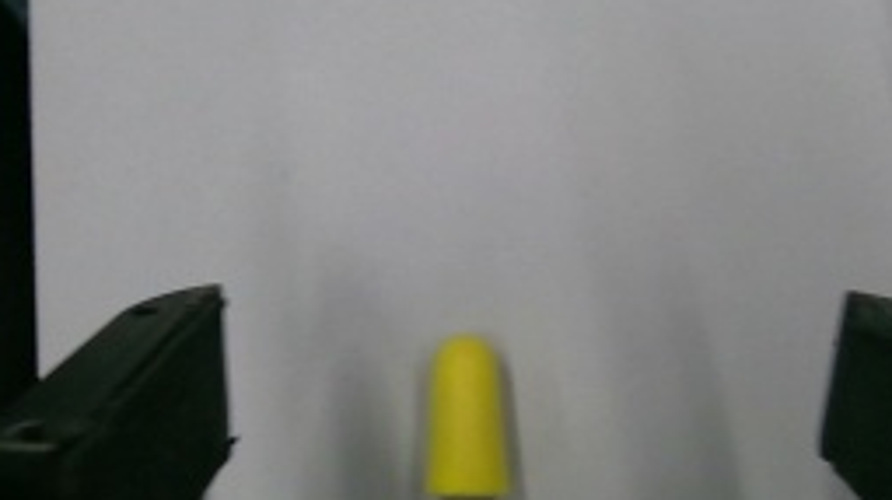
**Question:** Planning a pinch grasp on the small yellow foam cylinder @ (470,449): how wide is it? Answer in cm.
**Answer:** It's about 1.1cm across.

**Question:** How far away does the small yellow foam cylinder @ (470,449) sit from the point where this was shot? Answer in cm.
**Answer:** Roughly 11.1cm.

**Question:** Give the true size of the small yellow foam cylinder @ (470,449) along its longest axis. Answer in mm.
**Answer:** 23mm end to end.

